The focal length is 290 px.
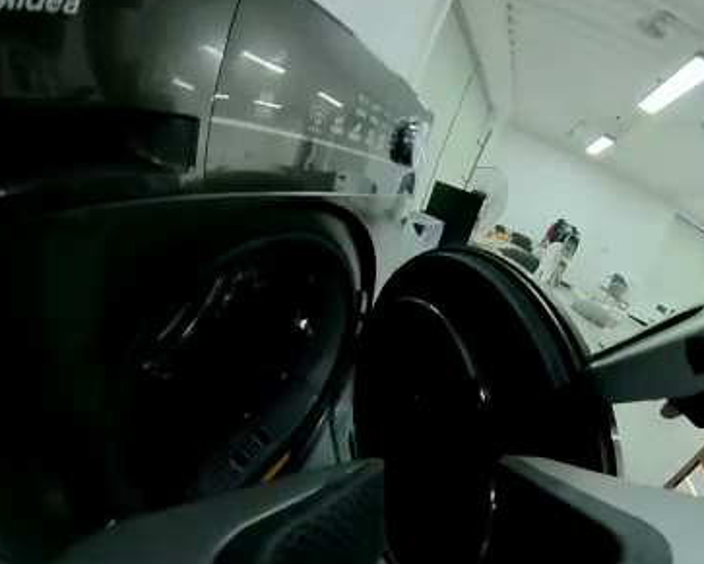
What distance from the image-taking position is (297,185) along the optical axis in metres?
0.236

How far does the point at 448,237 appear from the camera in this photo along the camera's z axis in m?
2.059

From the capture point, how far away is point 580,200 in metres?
4.082

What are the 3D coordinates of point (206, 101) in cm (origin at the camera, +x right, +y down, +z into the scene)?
(-8.3, -9.7, 15.1)

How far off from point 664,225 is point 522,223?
8.746 feet

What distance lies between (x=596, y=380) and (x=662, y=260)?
6.134m

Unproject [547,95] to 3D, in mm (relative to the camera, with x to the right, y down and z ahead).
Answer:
(2504, -2733, 3162)

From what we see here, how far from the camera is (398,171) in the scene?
38.1cm

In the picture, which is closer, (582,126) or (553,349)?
(553,349)

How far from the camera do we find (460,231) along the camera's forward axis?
2011 millimetres

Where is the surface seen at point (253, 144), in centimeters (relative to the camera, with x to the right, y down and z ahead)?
(-6.6, -8.8, 18.8)

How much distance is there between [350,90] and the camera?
0.769ft

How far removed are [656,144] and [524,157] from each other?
2378 millimetres

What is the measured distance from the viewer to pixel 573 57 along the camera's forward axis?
82.74 inches

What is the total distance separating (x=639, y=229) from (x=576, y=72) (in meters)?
3.165

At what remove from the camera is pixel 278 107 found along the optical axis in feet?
0.620

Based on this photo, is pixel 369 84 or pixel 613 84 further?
pixel 613 84

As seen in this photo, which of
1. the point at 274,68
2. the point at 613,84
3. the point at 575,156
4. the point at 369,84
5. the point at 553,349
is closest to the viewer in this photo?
the point at 553,349

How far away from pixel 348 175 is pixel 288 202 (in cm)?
8.0

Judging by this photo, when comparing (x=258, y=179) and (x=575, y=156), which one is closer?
(x=258, y=179)

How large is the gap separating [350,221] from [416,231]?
1197 millimetres

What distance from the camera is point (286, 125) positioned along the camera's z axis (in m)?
0.201

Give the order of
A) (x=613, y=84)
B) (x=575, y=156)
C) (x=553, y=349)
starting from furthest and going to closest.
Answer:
1. (x=575, y=156)
2. (x=613, y=84)
3. (x=553, y=349)
